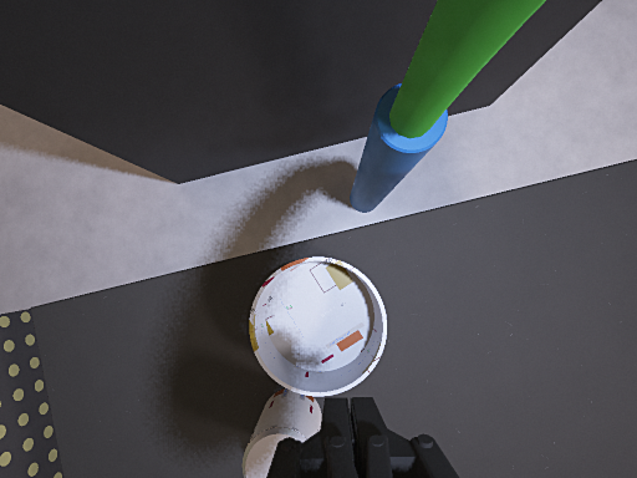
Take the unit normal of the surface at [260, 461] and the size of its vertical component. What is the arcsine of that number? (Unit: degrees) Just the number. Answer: 90
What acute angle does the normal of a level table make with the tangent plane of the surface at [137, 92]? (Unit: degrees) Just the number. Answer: 0
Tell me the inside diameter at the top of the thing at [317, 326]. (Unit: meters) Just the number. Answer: 0.141
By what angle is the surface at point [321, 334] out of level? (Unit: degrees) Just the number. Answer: 0
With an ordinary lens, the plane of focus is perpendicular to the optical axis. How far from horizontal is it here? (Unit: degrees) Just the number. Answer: 3
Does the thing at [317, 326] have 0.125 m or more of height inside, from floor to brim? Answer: No.
